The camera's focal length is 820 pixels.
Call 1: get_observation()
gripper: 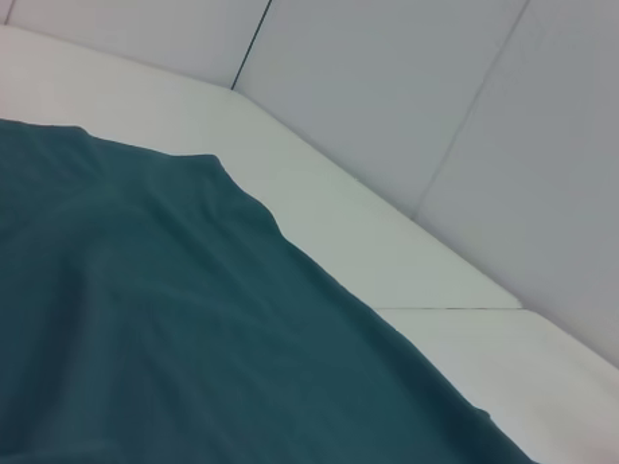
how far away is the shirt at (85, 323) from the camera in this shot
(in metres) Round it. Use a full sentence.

The distance from the camera to the shirt at (85, 323) is 0.46 metres.

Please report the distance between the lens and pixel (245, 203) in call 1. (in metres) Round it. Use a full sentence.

Looking through the camera, pixel (245, 203) in call 1 is about 0.77 metres away.

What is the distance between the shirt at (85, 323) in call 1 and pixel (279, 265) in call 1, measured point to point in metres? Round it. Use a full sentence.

The direct distance between the shirt at (85, 323) in call 1 and pixel (279, 265) in call 1 works out to 0.24 metres.

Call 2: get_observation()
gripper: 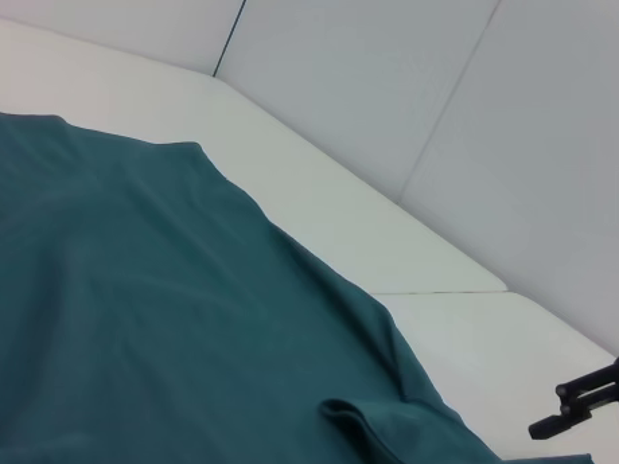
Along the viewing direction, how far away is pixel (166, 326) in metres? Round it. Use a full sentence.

Pixel (166, 326) has a depth from the camera of 0.49 metres.

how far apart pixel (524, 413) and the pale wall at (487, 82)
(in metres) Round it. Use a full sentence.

In the real scene, pixel (524, 413) and the pale wall at (487, 82) are separated by 0.47 metres, point to point.

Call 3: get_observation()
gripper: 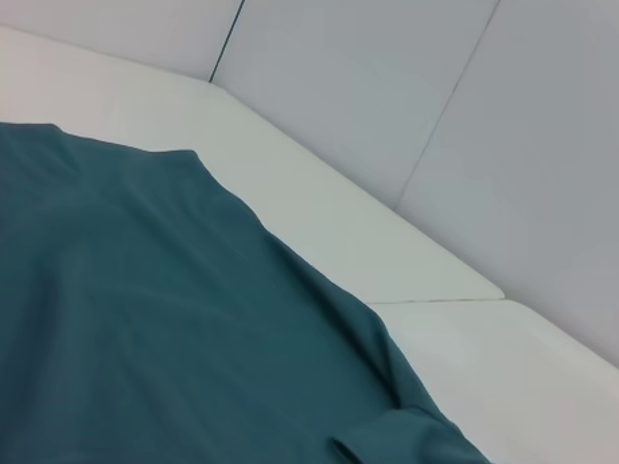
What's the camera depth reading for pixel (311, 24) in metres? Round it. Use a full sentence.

The distance from the camera to pixel (311, 24) comes out to 1.15 metres.

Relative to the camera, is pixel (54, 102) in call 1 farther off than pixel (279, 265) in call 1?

yes

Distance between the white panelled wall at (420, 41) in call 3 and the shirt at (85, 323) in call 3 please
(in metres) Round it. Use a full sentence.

The direct distance between the white panelled wall at (420, 41) in call 3 and the shirt at (85, 323) in call 3 works out to 0.69 metres.

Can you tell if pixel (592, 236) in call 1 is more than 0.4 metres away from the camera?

yes

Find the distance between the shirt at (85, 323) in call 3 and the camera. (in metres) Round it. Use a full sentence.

The estimated depth of the shirt at (85, 323) in call 3 from the camera is 0.46 metres.

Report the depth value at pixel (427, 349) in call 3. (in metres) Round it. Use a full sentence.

The distance from the camera to pixel (427, 349) in call 3 comes out to 0.67 metres.

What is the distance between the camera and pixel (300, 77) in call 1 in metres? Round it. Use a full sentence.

The distance from the camera to pixel (300, 77) in call 1 is 1.19 metres.

